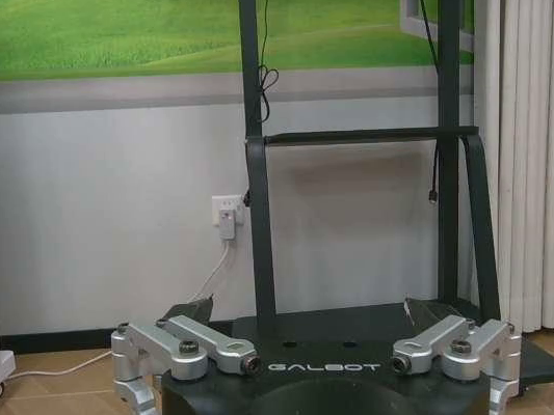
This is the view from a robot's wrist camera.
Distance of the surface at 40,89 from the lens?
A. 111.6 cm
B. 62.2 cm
A
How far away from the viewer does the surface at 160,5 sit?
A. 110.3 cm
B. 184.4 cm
A
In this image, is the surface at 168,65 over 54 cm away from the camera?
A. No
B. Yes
B
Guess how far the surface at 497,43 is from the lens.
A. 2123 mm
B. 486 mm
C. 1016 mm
C
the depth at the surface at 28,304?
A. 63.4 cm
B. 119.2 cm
B
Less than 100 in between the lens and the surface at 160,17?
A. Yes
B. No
A
